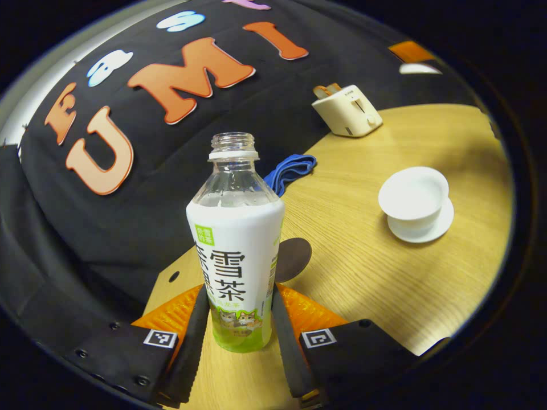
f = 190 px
Prompt: How far does the dark round coaster at [293, 258] lie from the point of view of this shot in cm? Digits only.
Response: 26.1

Prompt: camera to the spot at [175, 285] distance pls
(in cm) Digits only.
Response: 40.3

Prompt: Report the depth value at the spot at [116, 240]. (in cm) Digits only.
Response: 49.2

Prompt: Distance from camera to the spot at [152, 272] minus distance to the spot at [311, 181]: what is it in cm? Digits only.
Response: 13.9

Prompt: camera to the spot at [114, 93] distance pls
(in cm) Digits only.
Response: 32.2

